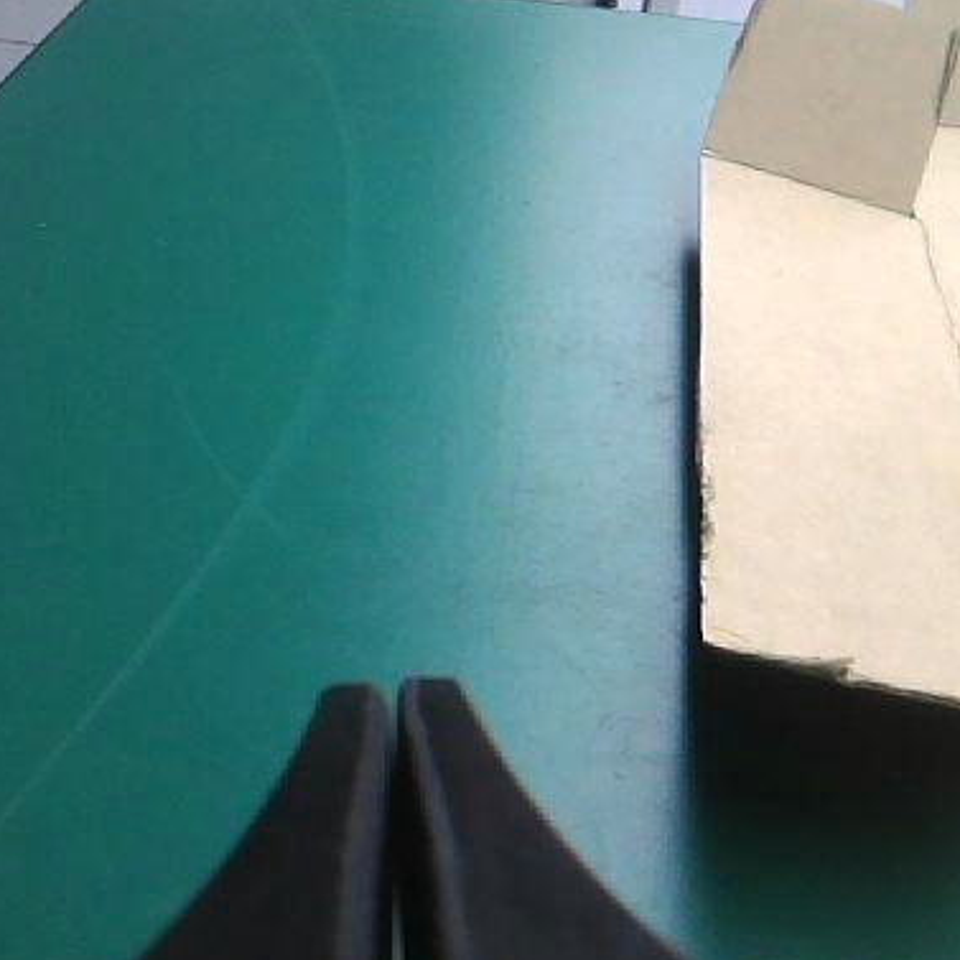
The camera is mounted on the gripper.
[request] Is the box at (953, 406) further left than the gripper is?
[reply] Nope
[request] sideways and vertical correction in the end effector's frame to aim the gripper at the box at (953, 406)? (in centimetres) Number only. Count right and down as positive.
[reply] [19.6, 6.9]
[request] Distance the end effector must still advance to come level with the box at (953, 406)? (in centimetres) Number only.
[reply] 30.6
